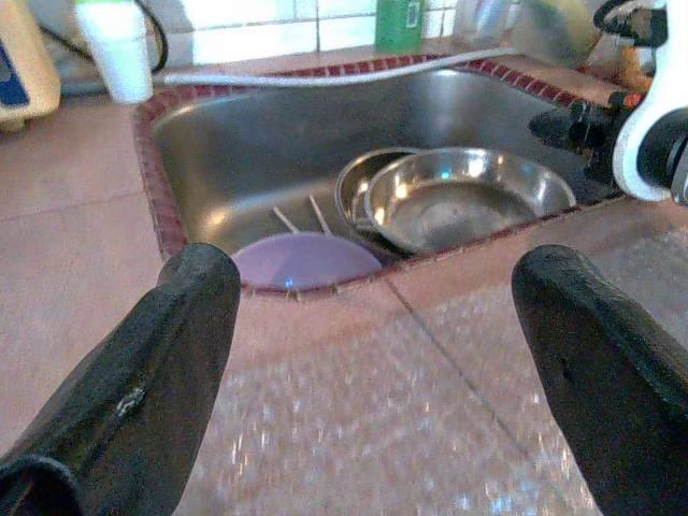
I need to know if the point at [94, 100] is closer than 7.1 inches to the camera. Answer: No.
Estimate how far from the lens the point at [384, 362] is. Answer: 7.1 inches.
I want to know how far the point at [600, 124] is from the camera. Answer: 11.5 inches.
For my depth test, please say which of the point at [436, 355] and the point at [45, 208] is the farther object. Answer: The point at [45, 208].
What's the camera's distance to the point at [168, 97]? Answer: 16.6 inches.
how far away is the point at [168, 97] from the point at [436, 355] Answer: 14.8 inches.
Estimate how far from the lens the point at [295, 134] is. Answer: 19.6 inches.
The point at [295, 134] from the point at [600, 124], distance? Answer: 12.4 inches.
